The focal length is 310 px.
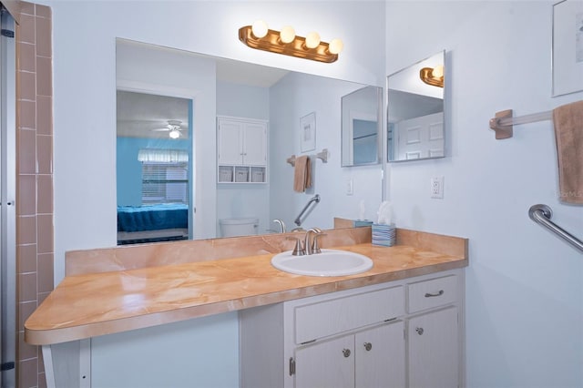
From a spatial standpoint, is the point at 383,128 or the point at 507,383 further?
the point at 383,128

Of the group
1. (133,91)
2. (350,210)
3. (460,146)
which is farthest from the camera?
(350,210)

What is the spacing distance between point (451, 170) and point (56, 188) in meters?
1.78

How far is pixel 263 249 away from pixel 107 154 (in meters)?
0.82

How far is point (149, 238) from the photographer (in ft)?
4.48

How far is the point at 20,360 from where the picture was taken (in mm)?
1111

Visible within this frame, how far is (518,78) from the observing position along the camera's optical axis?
134 centimetres

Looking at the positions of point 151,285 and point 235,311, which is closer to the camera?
point 151,285

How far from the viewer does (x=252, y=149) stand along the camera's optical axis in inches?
63.4

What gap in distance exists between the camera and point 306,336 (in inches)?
44.0

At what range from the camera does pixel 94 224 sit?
1262mm

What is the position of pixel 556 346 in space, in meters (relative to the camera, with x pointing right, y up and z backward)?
(1.04, -0.60, -1.24)

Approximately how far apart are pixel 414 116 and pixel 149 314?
1.64 metres

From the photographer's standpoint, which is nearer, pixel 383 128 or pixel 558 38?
pixel 558 38

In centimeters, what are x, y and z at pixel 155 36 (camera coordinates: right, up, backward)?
(-59, 68, -136)

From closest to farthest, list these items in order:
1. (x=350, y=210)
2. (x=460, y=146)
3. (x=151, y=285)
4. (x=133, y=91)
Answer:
(x=151, y=285) → (x=133, y=91) → (x=460, y=146) → (x=350, y=210)

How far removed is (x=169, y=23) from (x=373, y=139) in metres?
1.31

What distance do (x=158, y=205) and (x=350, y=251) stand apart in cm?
98

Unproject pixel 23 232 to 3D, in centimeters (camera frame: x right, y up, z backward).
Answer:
(-96, -14, -112)

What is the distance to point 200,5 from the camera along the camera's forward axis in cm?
145

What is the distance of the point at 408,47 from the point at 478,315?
4.94 feet

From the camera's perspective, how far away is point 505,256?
1398 millimetres

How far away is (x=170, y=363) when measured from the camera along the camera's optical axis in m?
1.39
